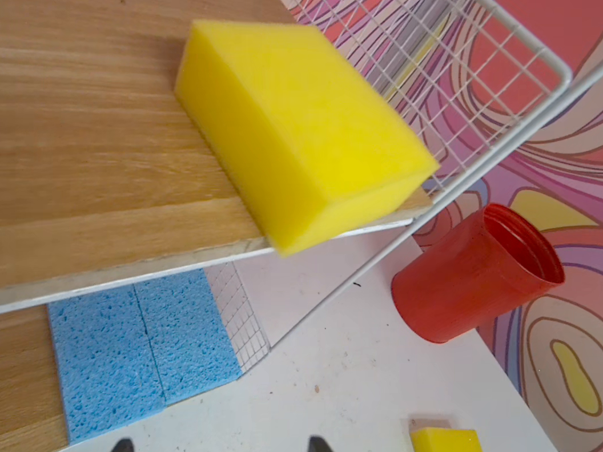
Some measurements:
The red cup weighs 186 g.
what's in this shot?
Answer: A wrist-camera view of a wood-topped shelf with white wire sides, holding yellow and blue foam blocks, beside a red cup on a white surface and a colorful swirly backdrop.
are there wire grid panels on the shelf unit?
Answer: Yes, the shelf unit has white wire grid panels.
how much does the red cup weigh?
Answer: The red cup weighs 186 g.
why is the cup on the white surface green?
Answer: It isn't green, the cup is red.
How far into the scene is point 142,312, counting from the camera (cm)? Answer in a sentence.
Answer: In this image, the depth of point 142,312 is roughly 32.3 centimetres.
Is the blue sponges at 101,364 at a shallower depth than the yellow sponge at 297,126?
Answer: No
